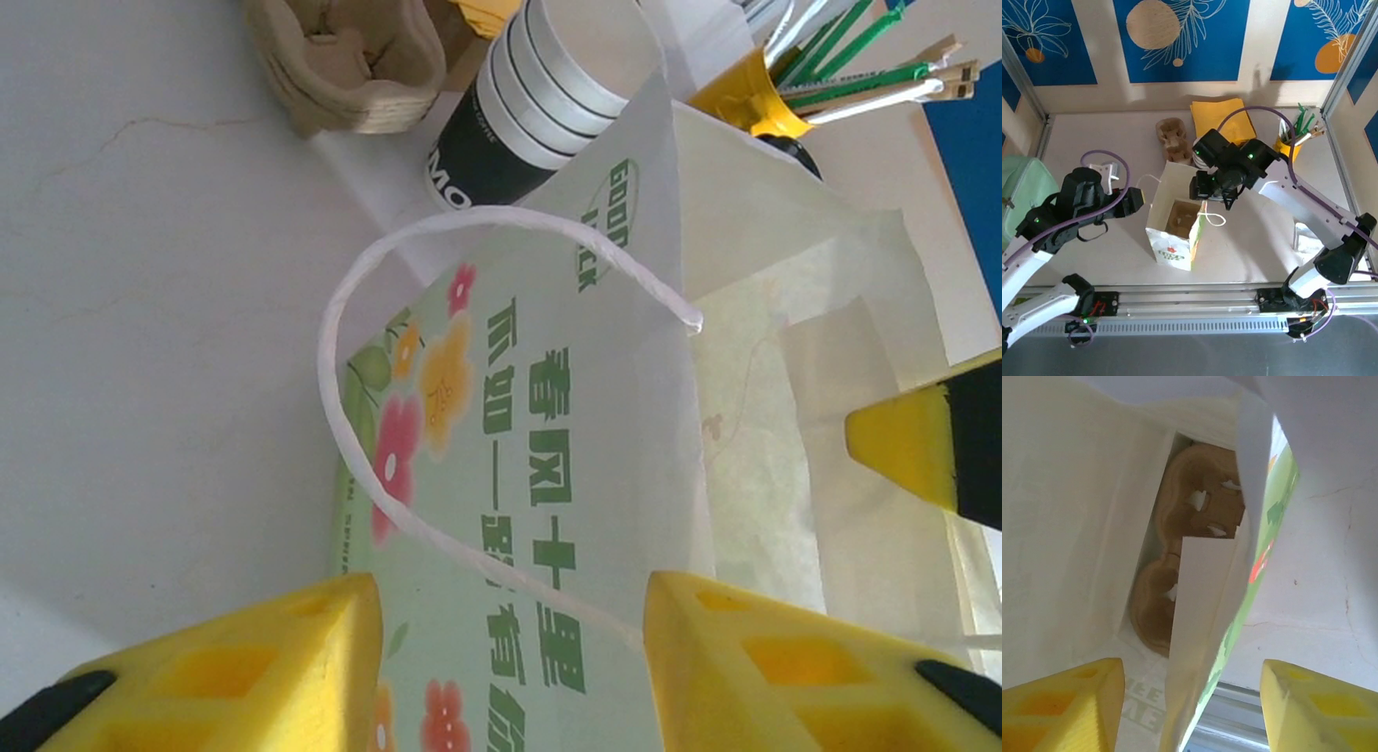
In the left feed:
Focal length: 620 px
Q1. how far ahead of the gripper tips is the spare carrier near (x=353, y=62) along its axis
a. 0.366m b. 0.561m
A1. a

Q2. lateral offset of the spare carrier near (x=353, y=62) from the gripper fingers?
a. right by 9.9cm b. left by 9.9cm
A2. b

